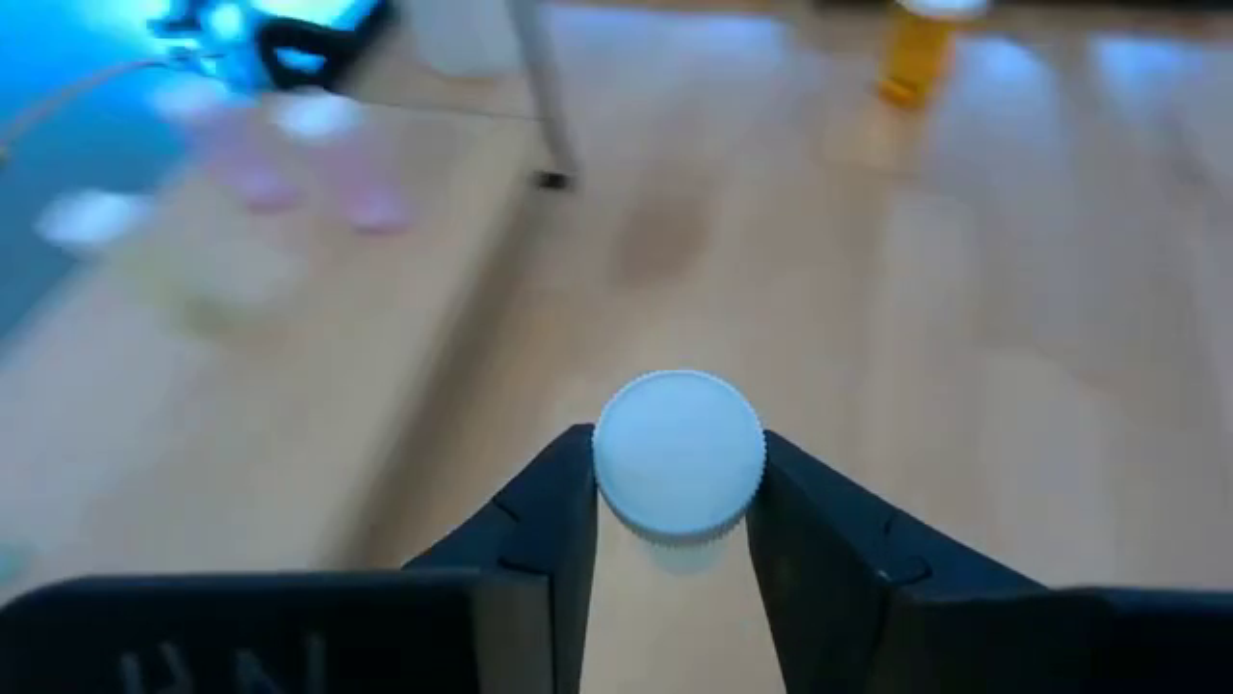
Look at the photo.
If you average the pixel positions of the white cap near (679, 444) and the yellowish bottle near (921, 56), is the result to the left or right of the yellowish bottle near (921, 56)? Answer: left
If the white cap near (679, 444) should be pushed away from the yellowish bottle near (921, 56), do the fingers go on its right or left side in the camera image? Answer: right
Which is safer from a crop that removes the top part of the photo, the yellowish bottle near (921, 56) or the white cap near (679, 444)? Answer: the white cap
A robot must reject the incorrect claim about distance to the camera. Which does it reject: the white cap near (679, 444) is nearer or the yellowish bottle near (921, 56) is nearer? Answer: the yellowish bottle is nearer
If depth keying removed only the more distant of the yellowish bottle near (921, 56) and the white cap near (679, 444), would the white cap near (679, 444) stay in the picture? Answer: yes
